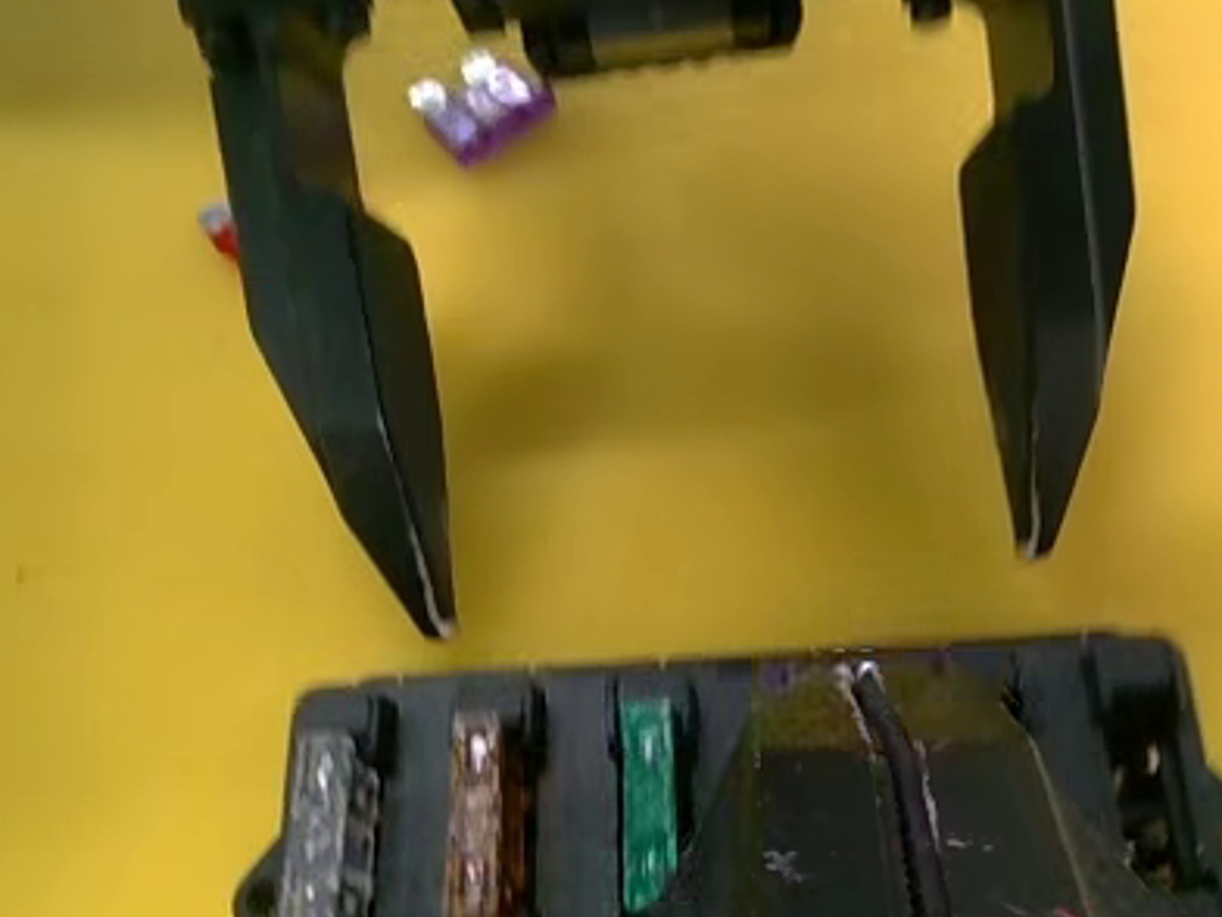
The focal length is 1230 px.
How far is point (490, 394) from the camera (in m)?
0.174
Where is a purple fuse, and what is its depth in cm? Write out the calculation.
Position in the image: (475, 104)
Opposite edges: (460, 67), (510, 143)
Size in the image = sqrt((510 - 460)^2 + (143 - 67)^2) = 91 px
True size: about 1.5 cm
Depth = focal length * true size / size in the image = 1230 * 1.5 / 91 = 20.3 cm
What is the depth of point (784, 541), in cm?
16.4
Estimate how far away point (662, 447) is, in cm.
17.0
